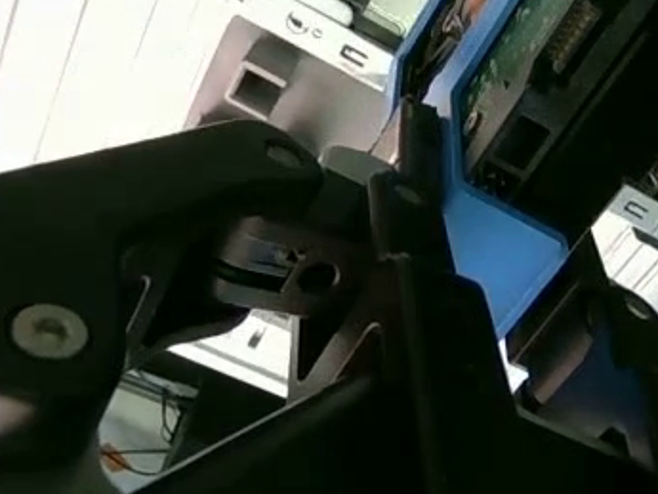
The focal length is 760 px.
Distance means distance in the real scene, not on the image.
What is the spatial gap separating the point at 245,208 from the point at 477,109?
0.063 meters

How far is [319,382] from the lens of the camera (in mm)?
103

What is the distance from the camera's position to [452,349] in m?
0.084

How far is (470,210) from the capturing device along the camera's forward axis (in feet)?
0.413

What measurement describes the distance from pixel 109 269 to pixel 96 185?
1.4 centimetres

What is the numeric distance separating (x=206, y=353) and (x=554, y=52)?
0.559 m

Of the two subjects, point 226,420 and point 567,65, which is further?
point 226,420

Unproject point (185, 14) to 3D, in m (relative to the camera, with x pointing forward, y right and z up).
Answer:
(0.494, -0.090, 0.149)

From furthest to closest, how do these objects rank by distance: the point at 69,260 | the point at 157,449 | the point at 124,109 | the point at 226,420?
the point at 157,449
the point at 226,420
the point at 124,109
the point at 69,260

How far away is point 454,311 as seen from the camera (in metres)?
0.090

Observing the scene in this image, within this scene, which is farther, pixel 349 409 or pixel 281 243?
pixel 281 243

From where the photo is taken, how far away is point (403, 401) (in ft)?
0.262

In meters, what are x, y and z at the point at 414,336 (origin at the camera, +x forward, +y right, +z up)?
(0.084, 0.010, -0.010)

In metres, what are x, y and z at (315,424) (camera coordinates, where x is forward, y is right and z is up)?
(0.077, -0.001, -0.018)

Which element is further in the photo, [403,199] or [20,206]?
[403,199]

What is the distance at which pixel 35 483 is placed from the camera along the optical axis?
70mm

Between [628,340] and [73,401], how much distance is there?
0.082 m

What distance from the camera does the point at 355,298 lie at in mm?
113

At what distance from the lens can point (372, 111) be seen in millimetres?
506

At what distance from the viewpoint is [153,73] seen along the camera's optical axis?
1.705 ft

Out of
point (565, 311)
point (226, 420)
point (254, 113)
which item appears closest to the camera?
point (565, 311)

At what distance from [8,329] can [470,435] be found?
0.044 meters

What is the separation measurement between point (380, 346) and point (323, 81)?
427mm
